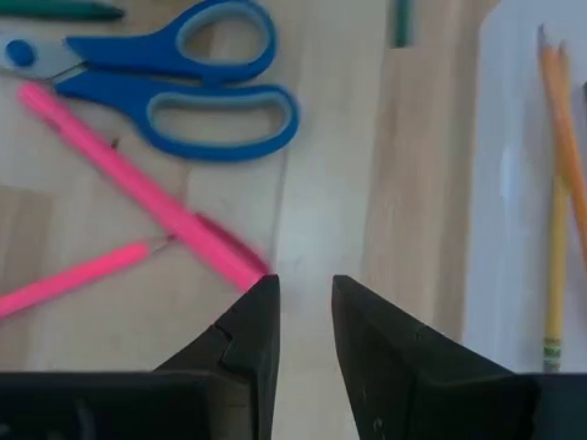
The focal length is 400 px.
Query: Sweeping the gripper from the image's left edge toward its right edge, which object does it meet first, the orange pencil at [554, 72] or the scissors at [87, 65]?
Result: The scissors.
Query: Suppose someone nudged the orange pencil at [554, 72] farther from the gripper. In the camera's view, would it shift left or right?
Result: Right.
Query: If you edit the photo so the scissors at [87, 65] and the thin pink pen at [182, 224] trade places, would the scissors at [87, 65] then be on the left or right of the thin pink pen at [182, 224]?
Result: Right.
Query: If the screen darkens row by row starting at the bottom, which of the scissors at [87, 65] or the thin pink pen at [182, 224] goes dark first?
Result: The thin pink pen.
